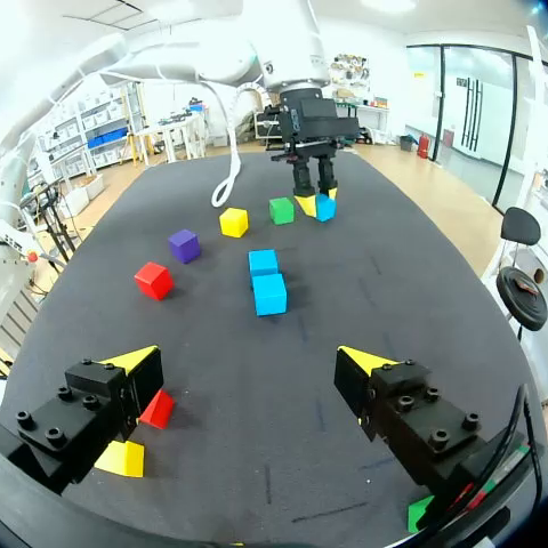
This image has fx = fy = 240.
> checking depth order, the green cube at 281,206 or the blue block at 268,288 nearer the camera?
the blue block
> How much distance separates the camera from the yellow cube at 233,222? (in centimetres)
33.7 cm
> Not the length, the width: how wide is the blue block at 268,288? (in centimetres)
3.0 cm
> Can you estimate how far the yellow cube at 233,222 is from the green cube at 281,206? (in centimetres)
7.9 cm
